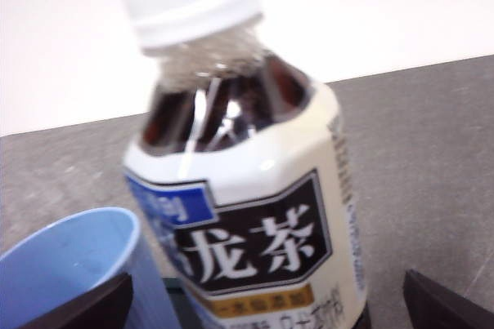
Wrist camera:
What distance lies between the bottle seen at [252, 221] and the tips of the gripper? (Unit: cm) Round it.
4 cm
